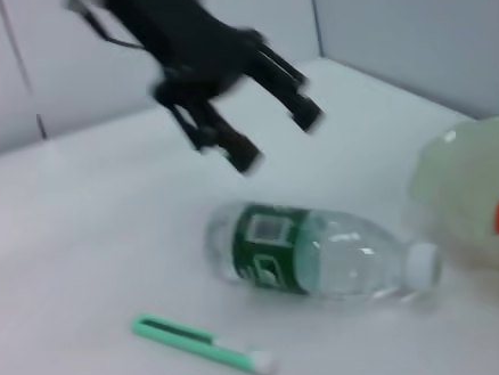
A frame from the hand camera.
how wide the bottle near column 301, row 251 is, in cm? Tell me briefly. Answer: Around 6.2 cm, I'd say.
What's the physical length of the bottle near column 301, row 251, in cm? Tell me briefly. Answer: Somewhere around 18.2 cm.
